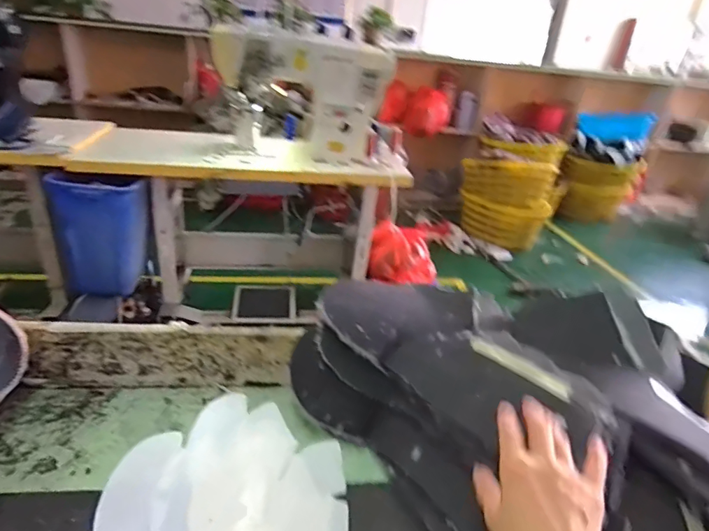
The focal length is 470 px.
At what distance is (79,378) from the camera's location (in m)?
0.628

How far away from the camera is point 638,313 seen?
59.0 centimetres

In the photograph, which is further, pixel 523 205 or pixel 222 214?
pixel 523 205

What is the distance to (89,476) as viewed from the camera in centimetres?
52.1

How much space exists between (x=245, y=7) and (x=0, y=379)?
2461mm

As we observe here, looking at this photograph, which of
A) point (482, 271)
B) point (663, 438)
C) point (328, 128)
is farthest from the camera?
point (482, 271)

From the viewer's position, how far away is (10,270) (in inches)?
75.76

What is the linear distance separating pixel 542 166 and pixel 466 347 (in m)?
2.384

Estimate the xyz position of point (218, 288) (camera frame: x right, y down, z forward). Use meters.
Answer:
(-0.614, 0.103, 2.108)

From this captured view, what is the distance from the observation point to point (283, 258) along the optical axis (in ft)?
6.699

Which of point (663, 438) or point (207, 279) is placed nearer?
point (663, 438)

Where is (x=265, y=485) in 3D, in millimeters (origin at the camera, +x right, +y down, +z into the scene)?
(-94, 233, 494)

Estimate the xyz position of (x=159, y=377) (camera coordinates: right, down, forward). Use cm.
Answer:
(-26.7, 15.4, 64.0)

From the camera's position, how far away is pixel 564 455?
14.76 inches

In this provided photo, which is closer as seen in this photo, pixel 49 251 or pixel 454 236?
pixel 49 251

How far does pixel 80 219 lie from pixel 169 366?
1.091 meters

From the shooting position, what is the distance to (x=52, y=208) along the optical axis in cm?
148.5

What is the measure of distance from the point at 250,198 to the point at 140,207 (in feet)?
1.787

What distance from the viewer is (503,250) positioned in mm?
2834

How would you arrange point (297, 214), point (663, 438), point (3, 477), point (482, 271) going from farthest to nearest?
point (482, 271) > point (297, 214) > point (3, 477) > point (663, 438)

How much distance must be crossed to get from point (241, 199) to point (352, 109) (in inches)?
27.06

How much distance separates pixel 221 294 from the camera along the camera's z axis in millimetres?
2151

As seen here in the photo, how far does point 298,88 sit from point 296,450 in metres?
1.298
